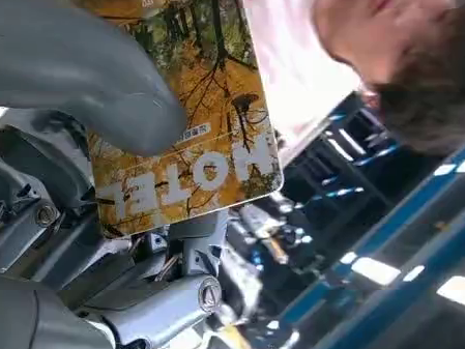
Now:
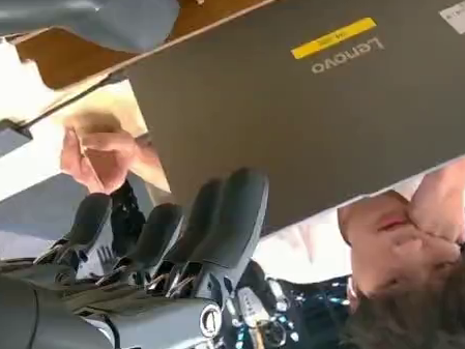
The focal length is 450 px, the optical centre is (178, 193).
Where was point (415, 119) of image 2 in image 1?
out of view
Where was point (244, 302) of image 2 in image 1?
[250, 218]
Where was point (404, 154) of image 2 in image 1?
out of view
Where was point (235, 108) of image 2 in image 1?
out of view
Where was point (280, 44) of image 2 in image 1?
out of view
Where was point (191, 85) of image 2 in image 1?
out of view
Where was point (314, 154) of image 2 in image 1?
out of view
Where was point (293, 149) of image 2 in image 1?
out of view
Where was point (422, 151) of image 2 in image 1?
out of view
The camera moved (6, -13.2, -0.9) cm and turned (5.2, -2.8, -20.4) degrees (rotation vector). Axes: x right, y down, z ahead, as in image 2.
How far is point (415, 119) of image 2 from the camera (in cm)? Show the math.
Match in image 1: out of view, so can't triangulate
Depth by eye ~ 33.6 cm
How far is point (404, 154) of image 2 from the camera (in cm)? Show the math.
Match in image 1: out of view, so can't triangulate
Depth by eye ~ 32.6 cm
